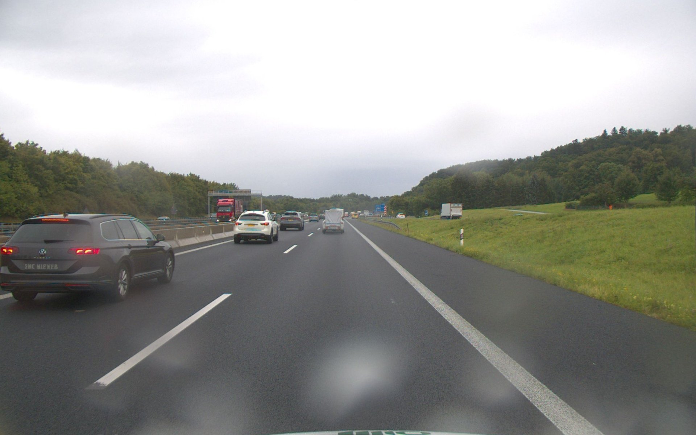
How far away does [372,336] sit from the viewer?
742cm

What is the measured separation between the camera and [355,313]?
30.1ft

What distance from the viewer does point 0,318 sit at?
8.49 meters

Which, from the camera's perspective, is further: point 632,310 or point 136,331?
point 632,310

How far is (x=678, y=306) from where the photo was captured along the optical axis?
978 cm

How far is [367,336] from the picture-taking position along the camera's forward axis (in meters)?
7.38

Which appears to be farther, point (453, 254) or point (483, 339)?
point (453, 254)

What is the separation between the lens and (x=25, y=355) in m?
6.31

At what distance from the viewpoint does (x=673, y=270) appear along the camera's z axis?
49.5 ft

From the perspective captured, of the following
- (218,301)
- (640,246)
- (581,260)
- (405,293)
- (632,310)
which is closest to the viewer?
(632,310)

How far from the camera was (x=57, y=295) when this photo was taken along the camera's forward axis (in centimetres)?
840

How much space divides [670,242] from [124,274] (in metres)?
15.5

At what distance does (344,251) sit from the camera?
79.4 ft

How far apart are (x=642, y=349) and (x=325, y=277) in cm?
867

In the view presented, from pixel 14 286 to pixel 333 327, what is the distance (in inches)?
179

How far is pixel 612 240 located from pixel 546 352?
665 inches

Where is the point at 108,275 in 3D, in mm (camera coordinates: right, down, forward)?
(-3958, 944, 9448)

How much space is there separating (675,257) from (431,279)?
7149 millimetres

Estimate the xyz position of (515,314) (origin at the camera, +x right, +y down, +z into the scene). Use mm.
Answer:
(2580, 1520, 9314)

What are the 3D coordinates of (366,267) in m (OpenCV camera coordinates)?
(0.37, 1.49, 17.23)

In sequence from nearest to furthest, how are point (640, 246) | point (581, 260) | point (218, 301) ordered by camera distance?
point (218, 301) < point (640, 246) < point (581, 260)

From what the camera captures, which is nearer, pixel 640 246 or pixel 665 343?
pixel 665 343

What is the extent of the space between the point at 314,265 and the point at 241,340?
10486mm
